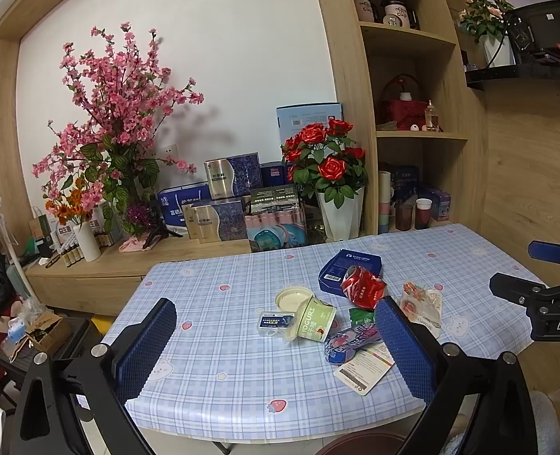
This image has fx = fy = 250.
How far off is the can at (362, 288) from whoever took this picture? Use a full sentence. The range from the camera to the can at (362, 288) is 497mm.
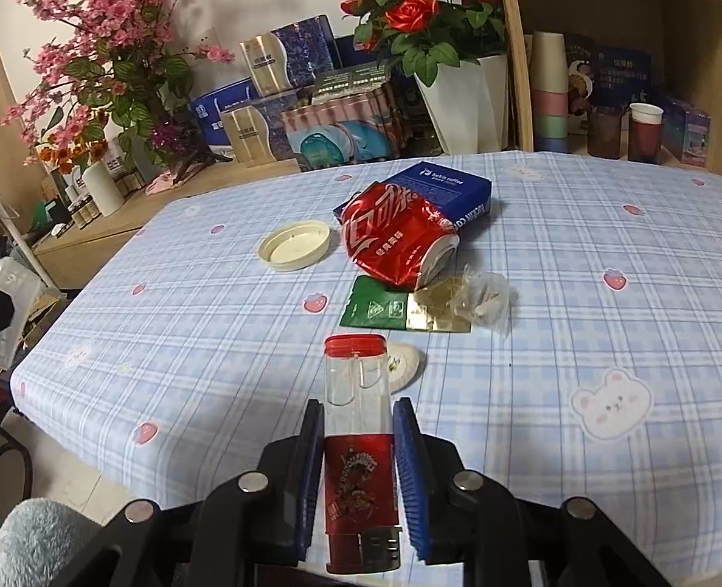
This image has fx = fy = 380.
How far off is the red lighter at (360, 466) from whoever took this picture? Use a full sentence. The range from the camera to the red lighter at (360, 466) is 106mm.
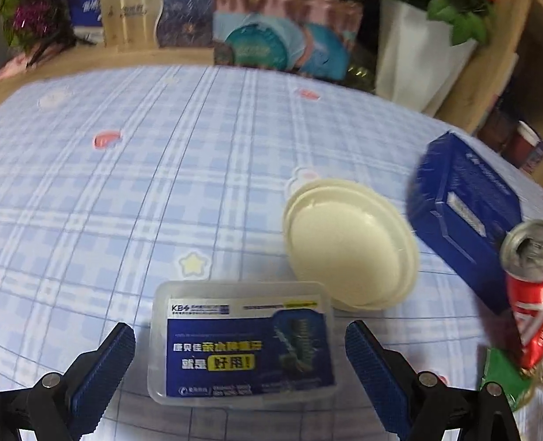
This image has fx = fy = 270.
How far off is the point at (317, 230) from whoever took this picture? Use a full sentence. The range from the camera to the point at (317, 230) is 171mm.
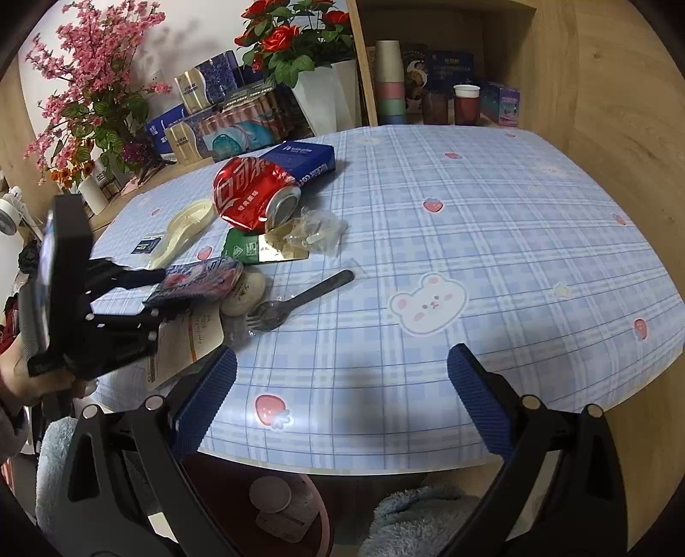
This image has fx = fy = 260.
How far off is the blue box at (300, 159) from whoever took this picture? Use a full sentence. The range from the camera to the blue box at (300, 159) is 361mm.
